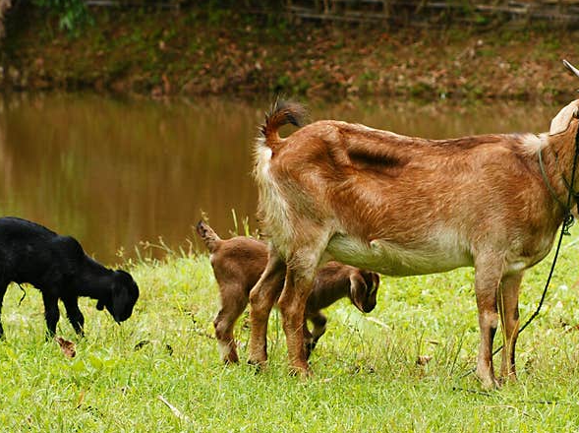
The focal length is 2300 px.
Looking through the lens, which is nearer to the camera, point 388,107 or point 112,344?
point 112,344

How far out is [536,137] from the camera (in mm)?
12552

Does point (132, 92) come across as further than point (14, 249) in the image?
Yes

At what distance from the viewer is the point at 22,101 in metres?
46.0

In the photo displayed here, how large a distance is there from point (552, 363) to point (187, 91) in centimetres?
3605

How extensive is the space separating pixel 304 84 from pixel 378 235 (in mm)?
35672

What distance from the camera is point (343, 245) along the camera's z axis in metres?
12.5

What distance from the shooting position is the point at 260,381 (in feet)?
39.4

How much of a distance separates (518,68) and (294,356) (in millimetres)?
34769

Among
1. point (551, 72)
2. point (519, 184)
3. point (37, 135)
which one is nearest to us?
point (519, 184)

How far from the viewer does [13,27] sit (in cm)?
5251

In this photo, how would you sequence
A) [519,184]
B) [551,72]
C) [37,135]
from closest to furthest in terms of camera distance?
[519,184], [37,135], [551,72]

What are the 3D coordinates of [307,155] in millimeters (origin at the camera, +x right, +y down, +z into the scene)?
(95, -325, 12360)

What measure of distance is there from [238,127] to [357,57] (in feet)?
30.7

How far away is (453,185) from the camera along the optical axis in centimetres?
1218

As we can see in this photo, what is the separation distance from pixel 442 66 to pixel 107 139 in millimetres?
12191

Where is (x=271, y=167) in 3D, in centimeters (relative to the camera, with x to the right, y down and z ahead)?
(-10, -26, 1247)

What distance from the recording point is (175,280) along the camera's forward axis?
17.9 metres

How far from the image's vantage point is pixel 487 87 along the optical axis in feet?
153

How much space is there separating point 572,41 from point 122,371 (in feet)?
119

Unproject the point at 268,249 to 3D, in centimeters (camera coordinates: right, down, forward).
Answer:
(-12, 19, 1319)

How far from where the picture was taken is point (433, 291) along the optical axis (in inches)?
681

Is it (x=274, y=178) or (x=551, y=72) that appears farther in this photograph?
(x=551, y=72)
